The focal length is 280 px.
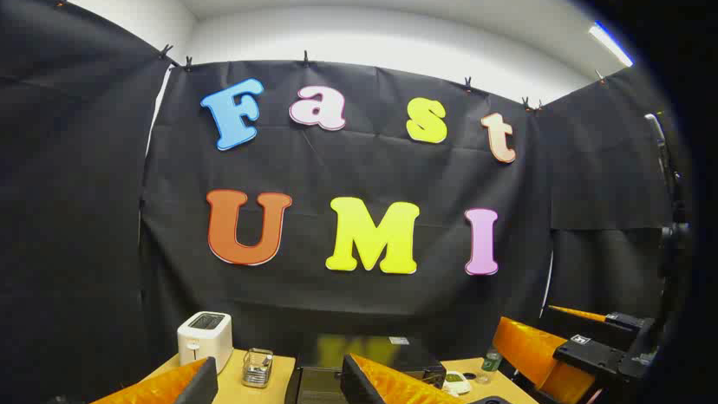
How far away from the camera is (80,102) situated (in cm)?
47.5

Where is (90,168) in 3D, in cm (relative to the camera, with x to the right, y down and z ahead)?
(-79.5, -16.5, 54.7)

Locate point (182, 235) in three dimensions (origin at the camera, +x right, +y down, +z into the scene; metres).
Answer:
(-0.606, 0.118, 0.811)

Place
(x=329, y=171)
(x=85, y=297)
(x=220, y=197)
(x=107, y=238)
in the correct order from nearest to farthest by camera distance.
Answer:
1. (x=85, y=297)
2. (x=107, y=238)
3. (x=220, y=197)
4. (x=329, y=171)

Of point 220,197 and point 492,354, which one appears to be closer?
point 492,354

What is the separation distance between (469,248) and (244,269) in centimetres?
83.7

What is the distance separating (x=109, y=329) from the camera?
21.15 inches

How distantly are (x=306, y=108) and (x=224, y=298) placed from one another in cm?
86.4

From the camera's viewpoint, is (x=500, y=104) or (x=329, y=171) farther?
(x=500, y=104)

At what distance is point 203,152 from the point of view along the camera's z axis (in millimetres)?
901

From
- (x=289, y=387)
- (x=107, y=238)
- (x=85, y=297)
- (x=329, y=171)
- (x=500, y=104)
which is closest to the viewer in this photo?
(x=289, y=387)

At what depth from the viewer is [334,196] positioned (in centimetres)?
98.2

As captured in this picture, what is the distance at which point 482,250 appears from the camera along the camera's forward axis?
3.256 ft

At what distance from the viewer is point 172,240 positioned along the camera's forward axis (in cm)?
79.5

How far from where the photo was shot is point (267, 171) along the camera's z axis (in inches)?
37.47

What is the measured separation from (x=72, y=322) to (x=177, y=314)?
0.409 m

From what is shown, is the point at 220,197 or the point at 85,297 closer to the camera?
the point at 85,297

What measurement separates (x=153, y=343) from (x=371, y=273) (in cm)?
89.9

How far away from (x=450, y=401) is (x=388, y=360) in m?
0.487

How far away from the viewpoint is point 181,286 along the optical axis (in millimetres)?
781

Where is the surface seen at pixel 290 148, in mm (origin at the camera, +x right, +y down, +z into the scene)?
(-241, -228, 987)

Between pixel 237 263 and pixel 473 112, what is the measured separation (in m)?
1.228

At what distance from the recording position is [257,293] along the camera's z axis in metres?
0.839
